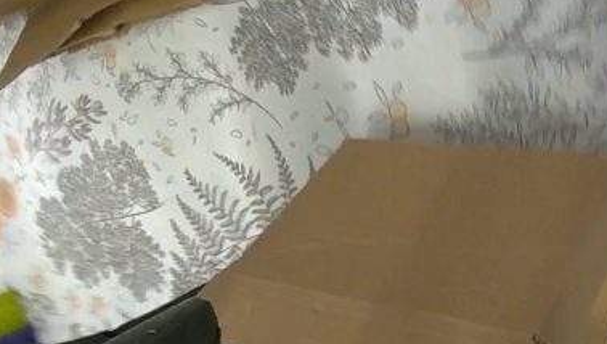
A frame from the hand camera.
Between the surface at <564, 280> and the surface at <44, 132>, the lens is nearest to the surface at <564, 280>.
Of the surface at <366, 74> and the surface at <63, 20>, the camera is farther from the surface at <63, 20>.
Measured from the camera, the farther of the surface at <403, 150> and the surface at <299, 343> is the surface at <403, 150>.
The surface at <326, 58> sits 13 inches from the camera.
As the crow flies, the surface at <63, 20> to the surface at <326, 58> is 5 inches.
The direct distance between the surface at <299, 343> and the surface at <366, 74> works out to 6 inches.
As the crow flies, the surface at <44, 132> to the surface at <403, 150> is 12 inches.
